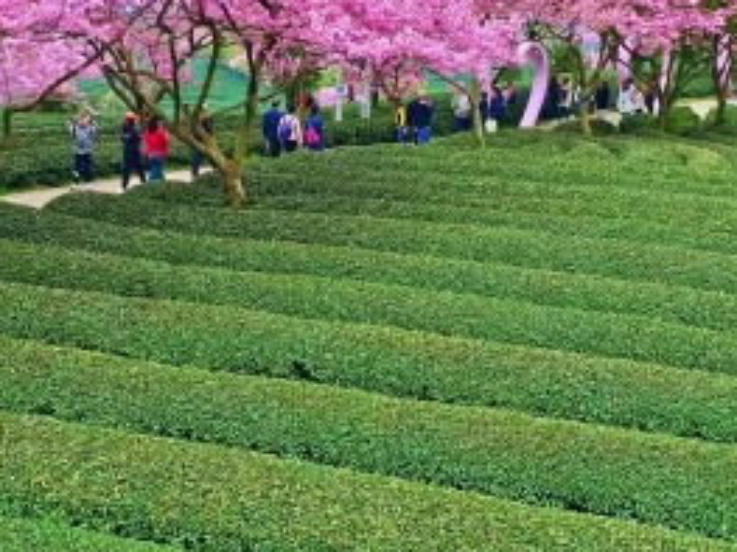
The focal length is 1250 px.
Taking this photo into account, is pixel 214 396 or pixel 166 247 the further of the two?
pixel 166 247

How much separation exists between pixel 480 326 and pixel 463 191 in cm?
858

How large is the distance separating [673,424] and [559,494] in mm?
2266

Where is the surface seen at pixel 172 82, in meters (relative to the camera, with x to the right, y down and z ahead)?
(-3.35, -3.32, 21.41)

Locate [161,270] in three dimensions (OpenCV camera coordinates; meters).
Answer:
(-2.93, -0.09, 17.86)

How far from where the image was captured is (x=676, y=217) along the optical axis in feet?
73.6

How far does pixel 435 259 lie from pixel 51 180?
12.4 m

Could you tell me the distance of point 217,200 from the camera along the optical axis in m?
23.7

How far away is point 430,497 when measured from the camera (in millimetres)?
10805

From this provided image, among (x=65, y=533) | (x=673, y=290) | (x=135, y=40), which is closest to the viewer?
(x=65, y=533)

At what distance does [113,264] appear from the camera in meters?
18.1

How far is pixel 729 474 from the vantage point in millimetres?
11291

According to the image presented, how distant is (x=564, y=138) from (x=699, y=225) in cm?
1386

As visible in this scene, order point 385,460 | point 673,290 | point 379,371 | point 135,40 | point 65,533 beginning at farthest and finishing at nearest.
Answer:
point 135,40
point 673,290
point 379,371
point 385,460
point 65,533

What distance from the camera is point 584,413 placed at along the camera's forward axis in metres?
13.3

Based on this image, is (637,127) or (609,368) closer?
(609,368)

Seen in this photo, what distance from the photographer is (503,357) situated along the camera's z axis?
14366 mm

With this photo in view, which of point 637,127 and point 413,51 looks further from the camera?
point 637,127

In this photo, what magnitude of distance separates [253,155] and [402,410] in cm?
2099

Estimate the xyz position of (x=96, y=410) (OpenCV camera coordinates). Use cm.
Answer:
(-277, 136, 1300)

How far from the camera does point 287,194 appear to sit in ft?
79.6

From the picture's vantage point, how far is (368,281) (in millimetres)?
17944

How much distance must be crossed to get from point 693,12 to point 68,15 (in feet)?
72.8
